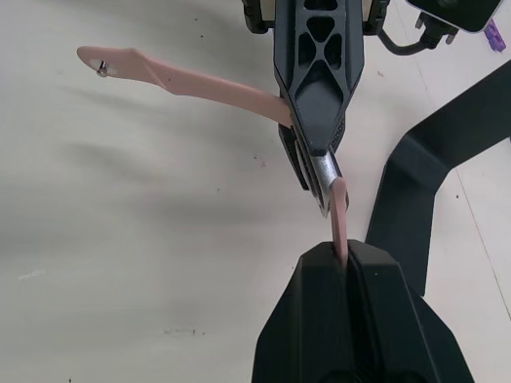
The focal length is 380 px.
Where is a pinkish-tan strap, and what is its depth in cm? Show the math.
Pixel: (127, 63)
Endpoints: (77, 49), (289, 110)
Size in pixels = √((289 − 77)² + (110 − 49)²) = 221 px
Real size ≈ 6.4 cm
Depth = focal length × real size ÷ size in pixels = 380 × 6.4 ÷ 221 = 11.0 cm
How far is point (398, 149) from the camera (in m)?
0.26
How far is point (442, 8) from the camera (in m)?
0.13
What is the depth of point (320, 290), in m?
0.07
